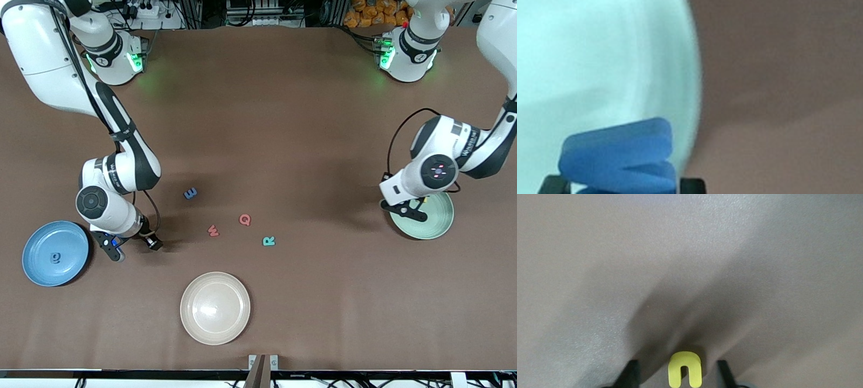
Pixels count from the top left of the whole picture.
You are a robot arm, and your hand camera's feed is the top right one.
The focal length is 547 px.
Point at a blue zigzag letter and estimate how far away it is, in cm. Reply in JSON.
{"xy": [618, 179], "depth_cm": 14.6}
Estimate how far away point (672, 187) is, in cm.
14.9
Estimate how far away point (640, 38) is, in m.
0.178
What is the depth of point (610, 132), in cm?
14.7
